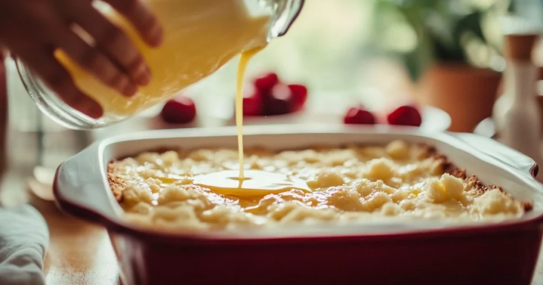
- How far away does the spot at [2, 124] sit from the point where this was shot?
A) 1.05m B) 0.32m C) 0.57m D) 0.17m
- A
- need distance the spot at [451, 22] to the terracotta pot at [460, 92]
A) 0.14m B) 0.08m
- A
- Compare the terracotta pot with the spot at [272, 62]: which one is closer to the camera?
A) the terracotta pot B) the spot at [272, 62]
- A
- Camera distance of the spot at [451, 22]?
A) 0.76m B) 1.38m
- B
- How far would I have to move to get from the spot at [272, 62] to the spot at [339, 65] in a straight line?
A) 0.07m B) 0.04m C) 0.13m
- C
